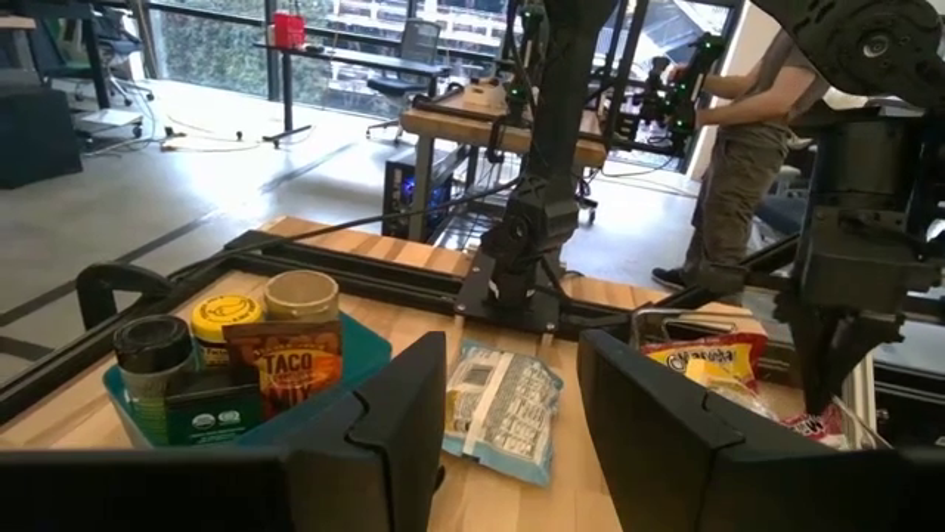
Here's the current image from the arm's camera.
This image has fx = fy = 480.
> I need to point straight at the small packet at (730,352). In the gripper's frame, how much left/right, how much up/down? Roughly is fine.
9 inches right and 7 inches down
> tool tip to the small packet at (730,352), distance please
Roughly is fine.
About 17 inches
